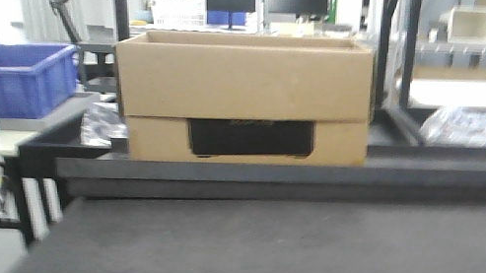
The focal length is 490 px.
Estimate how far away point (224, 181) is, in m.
0.936
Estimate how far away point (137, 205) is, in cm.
92.1
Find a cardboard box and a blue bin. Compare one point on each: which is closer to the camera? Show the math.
Cardboard box: at (244, 96), depth ≈ 88.8 cm
Blue bin: at (34, 77), depth ≈ 141.1 cm
Compare the depths: 88.8 < 141.1
Answer: cardboard box
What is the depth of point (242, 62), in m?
0.862
